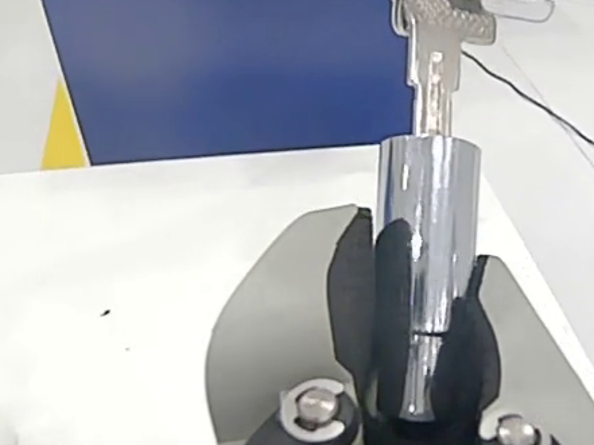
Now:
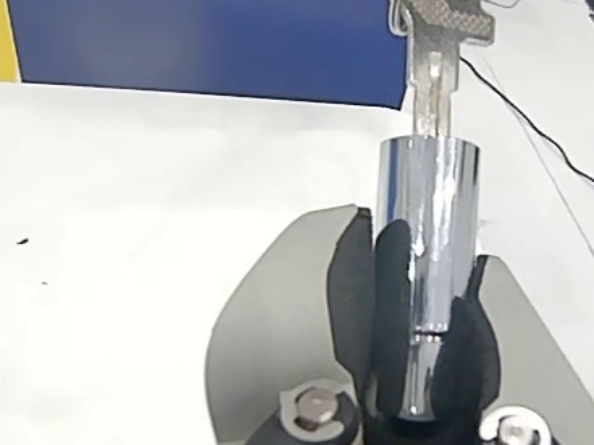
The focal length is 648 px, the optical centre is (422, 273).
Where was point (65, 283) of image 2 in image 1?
[145, 348]
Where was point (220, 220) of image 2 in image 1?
hidden
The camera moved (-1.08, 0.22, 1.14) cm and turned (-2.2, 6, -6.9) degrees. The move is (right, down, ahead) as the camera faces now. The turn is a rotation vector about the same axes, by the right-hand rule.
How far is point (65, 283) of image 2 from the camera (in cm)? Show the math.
Match in image 1: (145, 348)
Lens distortion: too large to triangulate
Depth by eye ≈ 43.5 cm
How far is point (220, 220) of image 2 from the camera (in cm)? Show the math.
Match in image 1: hidden, so can't triangulate
Depth by eye ≈ 51.1 cm
